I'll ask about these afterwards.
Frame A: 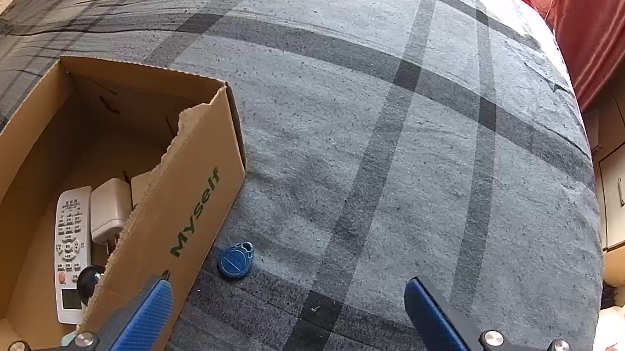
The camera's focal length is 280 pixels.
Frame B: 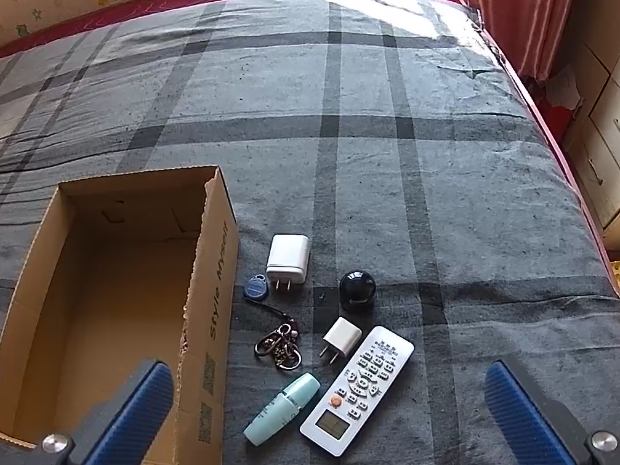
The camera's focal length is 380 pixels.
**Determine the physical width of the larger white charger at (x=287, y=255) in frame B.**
The physical width of the larger white charger at (x=287, y=255) in frame B comes out to 0.046 m.

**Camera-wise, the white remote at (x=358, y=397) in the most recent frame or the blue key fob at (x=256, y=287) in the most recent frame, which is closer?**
Of the white remote at (x=358, y=397) in the most recent frame and the blue key fob at (x=256, y=287) in the most recent frame, nearest the camera position is the white remote.

